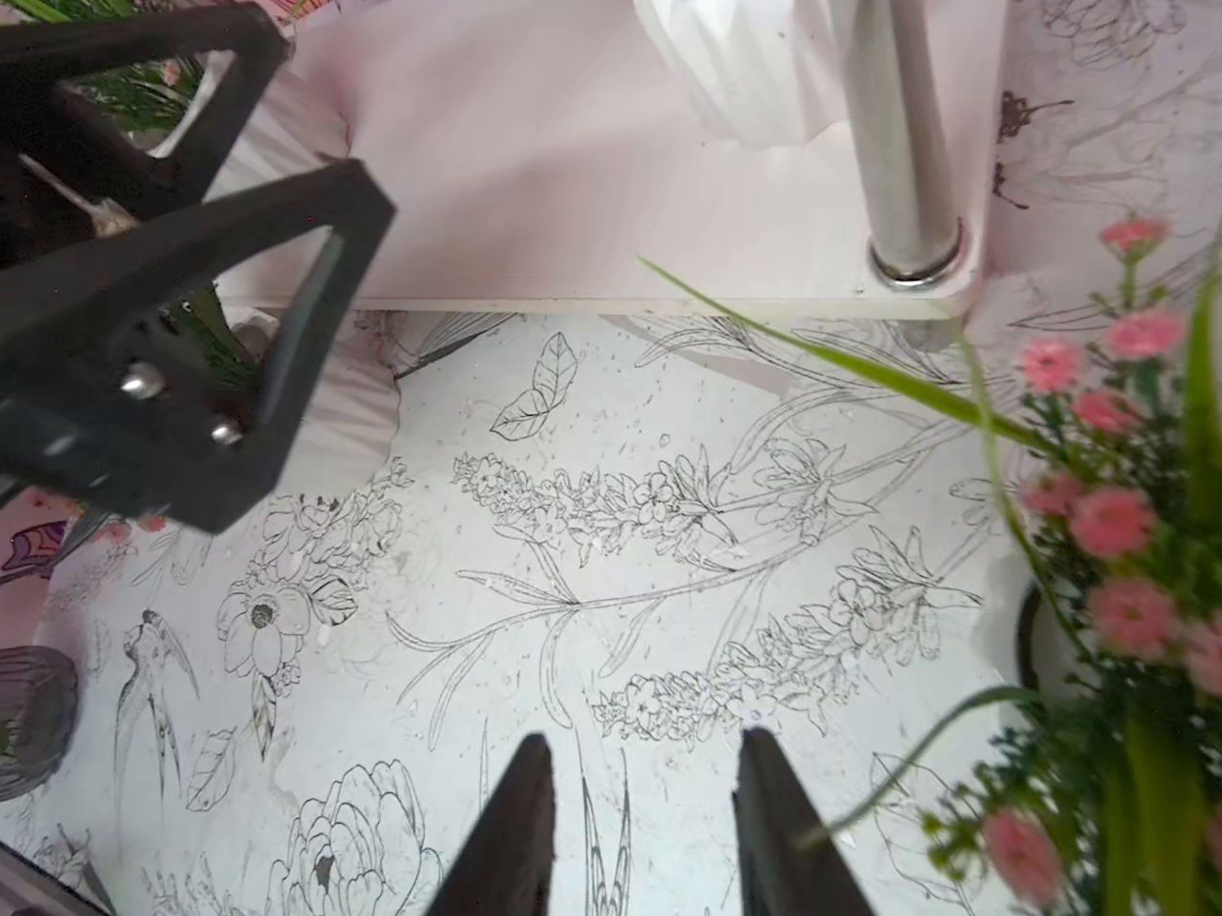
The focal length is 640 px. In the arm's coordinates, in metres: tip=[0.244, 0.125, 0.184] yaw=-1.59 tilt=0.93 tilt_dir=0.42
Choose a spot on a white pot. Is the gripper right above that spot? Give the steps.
White pot: pixel (731, 1)
Going straight down, the gripper lands at: (879, 706)
Offset right in the picture ≈ 0.004 m
Offset up in the picture ≈ 0.188 m
Picture right, in the arm's axes = (cos(yaw), sin(yaw)) = (cos(-1.59), sin(-1.59)) = (-0.019, -1.000)
Picture up, in the arm's axes = (-sin(yaw), cos(yaw)) = (1.000, -0.019)
Move = offset right × picture right + offset up × picture up = 0.004 × (-0.019, -1.000) + 0.188 × (1.000, -0.019) = (0.188, -0.008) m
Target = tip + move = (0.244, 0.125) + (0.188, -0.008) = (0.432, 0.117) m
Length of the move = √(0.188² + (-0.008)²) = 0.188 m
Lined up (within 0.02 m)? 0.188 ≥ 0.02, so no
